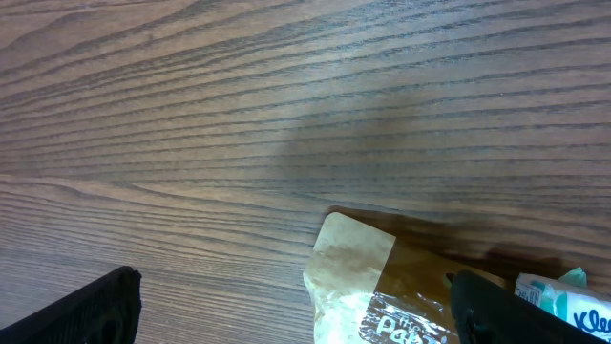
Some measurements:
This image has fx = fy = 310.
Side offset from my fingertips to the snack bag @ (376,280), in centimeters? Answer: 4 centimeters right
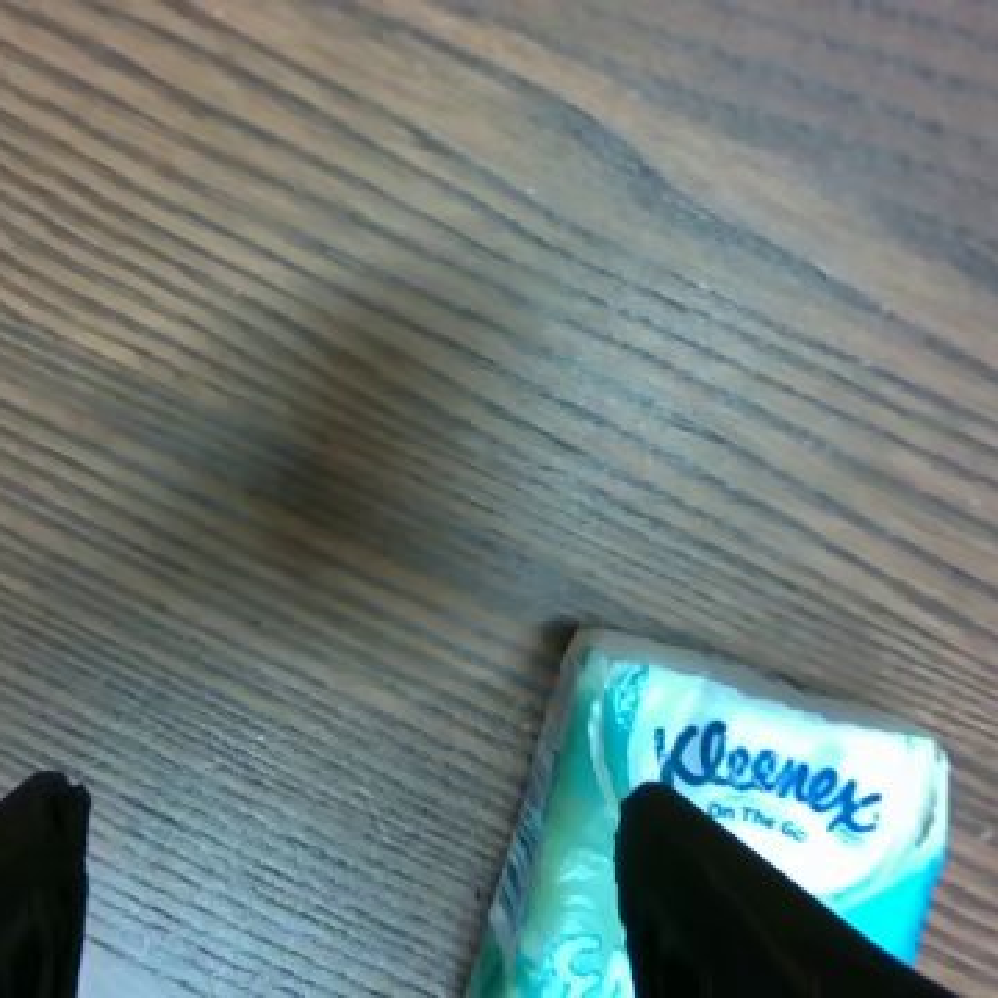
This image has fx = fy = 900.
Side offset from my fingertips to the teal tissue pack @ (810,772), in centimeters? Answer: 6 centimeters right
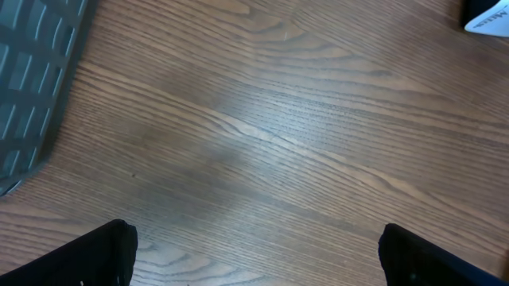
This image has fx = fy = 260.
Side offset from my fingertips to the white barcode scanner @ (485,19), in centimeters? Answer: 26 centimeters right
